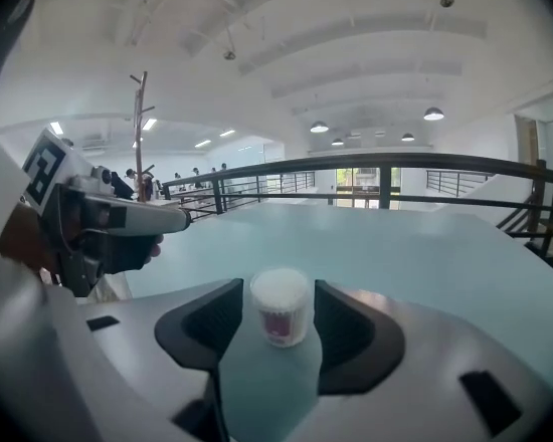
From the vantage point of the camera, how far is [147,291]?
232 mm

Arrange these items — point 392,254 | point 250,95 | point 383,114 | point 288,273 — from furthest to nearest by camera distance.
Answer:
point 383,114 > point 250,95 > point 392,254 > point 288,273

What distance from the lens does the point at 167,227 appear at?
0.130 metres

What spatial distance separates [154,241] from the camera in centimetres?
12.8

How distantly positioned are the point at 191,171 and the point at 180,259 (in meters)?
6.142

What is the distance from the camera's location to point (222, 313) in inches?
2.78

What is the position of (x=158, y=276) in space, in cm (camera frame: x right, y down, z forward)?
(-25.9, 12.8, 28.0)

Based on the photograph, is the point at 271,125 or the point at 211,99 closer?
the point at 211,99

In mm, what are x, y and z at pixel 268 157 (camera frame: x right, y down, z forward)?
(-290, -2416, 5434)

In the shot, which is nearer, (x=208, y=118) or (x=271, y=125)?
(x=208, y=118)

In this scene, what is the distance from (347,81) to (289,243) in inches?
195.49

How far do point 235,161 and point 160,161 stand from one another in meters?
2.830

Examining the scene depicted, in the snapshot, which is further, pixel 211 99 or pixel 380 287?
pixel 211 99

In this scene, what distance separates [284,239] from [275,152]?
558.8cm

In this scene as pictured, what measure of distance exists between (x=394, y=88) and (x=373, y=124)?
1735mm

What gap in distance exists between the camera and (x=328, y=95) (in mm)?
3649

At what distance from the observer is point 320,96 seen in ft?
12.249

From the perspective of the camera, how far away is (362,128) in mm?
4752

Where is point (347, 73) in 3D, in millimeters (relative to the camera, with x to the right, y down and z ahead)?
(1855, -3770, 2670)

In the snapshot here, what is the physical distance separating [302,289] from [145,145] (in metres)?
6.443

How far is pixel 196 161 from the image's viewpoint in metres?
5.309

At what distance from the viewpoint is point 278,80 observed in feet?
10.482

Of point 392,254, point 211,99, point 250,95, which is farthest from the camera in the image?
point 250,95
